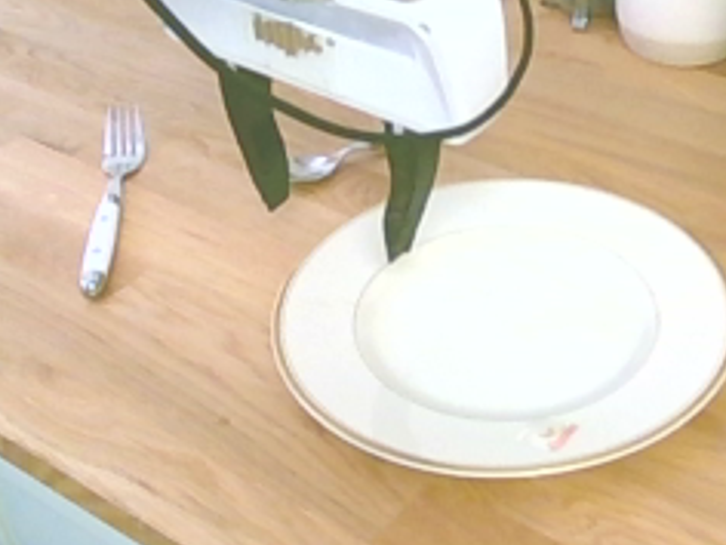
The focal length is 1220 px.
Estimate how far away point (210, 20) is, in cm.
61.2
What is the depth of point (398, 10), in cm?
53.1
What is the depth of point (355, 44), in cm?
56.5
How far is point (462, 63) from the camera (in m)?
0.54
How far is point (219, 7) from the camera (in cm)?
60.3
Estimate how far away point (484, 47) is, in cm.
54.5
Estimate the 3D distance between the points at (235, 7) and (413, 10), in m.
0.12
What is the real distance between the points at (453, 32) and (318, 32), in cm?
8.3
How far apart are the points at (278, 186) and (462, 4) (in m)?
0.20
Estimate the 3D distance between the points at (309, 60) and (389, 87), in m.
0.05
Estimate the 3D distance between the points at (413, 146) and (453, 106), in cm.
5.3
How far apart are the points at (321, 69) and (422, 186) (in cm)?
8.1
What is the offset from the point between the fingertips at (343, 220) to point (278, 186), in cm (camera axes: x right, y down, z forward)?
-3.7, -1.9, 0.6
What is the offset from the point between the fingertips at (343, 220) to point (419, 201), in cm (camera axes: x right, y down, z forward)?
4.6, -0.7, -4.0
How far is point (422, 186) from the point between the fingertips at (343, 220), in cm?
6.8
